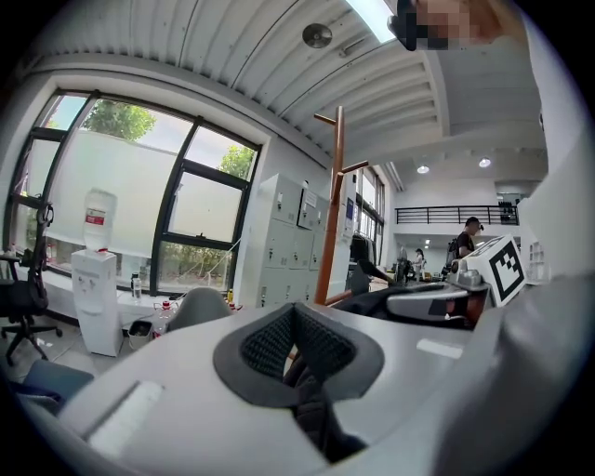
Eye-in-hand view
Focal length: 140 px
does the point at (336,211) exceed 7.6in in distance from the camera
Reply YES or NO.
YES.
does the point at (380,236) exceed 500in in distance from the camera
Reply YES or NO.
NO.
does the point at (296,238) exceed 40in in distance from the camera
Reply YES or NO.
YES.
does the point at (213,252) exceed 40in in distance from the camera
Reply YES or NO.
YES.
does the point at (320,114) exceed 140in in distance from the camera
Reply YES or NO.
NO.
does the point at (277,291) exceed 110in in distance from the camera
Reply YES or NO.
NO.
